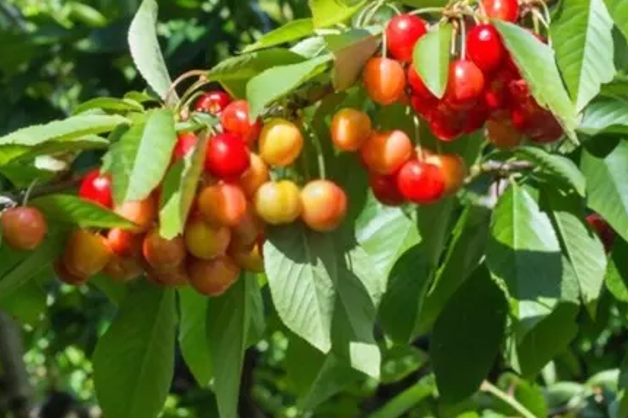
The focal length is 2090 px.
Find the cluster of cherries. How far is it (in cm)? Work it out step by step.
Location: (466, 80)
Edge pixels: (375, 57), (560, 125)
Apparent size = sqrt((560 - 375)^2 + (125 - 57)^2) = 197 px
True size: about 8.8 cm
Depth = focal length * true size / apparent size = 2090 * 8.8 / 197 = 93.4 cm
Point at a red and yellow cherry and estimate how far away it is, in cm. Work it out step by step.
Location: (385, 152)
Edge pixels: (363, 162), (410, 140)
Apparent size = sqrt((410 - 363)^2 + (162 - 140)^2) = 52 px
True size: about 2.3 cm
Depth = focal length * true size / apparent size = 2090 * 2.3 / 52 = 92.4 cm
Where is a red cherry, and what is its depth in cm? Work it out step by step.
Location: (404, 35)
Edge pixels: (394, 57), (413, 15)
Apparent size = sqrt((413 - 394)^2 + (57 - 15)^2) = 46 px
True size: about 2.1 cm
Depth = focal length * true size / apparent size = 2090 * 2.1 / 46 = 95.4 cm
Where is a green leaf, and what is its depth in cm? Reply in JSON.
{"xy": [583, 34], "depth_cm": 92.5}
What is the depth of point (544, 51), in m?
0.912
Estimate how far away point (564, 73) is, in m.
0.912
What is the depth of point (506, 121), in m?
0.965
